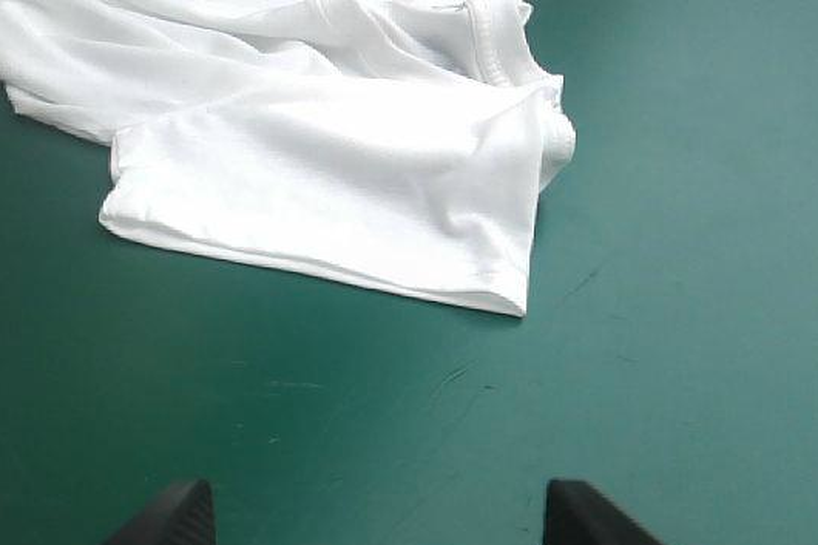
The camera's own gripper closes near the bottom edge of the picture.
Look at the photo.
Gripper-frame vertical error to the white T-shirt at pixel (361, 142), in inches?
up by 1.2
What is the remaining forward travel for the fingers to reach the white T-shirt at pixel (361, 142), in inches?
10.4
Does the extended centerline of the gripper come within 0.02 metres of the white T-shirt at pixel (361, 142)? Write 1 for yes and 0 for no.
0
